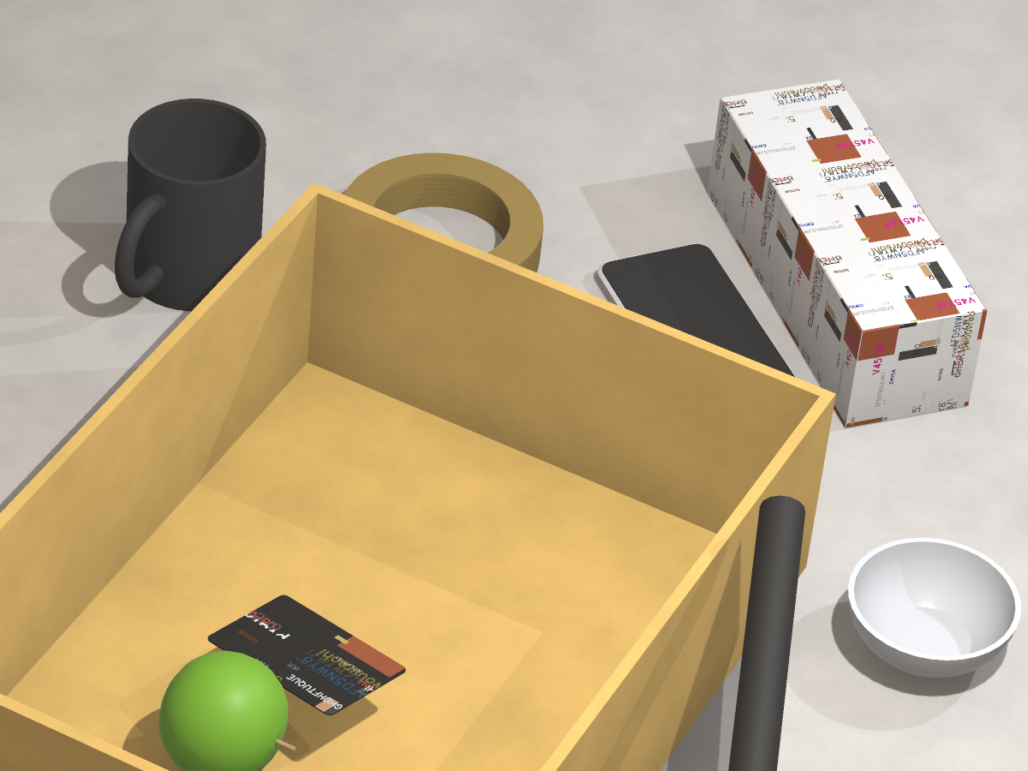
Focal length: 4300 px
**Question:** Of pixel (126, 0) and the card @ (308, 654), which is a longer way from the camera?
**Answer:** pixel (126, 0)

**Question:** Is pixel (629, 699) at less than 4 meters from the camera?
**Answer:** yes

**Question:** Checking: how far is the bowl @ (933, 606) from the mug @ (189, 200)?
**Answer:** about 0.45 meters

